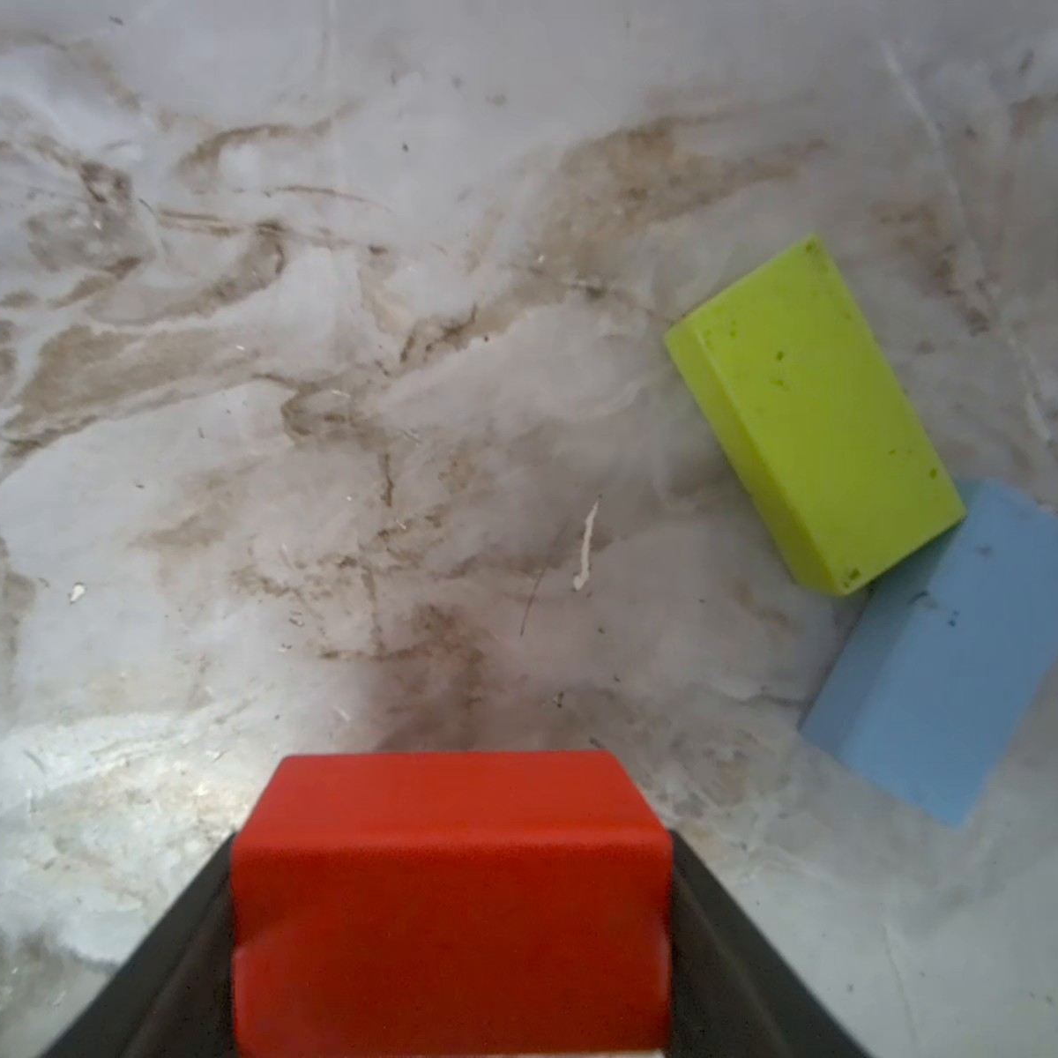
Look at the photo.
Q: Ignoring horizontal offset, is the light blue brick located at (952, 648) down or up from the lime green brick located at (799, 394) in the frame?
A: Down.
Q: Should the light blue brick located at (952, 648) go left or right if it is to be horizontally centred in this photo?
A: Left.
